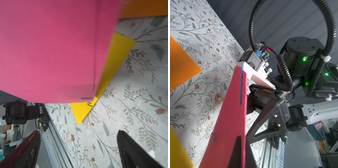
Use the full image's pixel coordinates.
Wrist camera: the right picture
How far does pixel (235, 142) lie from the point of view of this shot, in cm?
~8.4 cm
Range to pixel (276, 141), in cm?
~45.6 cm
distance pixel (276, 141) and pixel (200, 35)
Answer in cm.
~53.0 cm
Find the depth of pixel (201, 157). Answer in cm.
~21.8 cm
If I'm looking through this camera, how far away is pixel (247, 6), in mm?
~576 mm
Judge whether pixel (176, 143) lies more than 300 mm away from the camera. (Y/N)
N
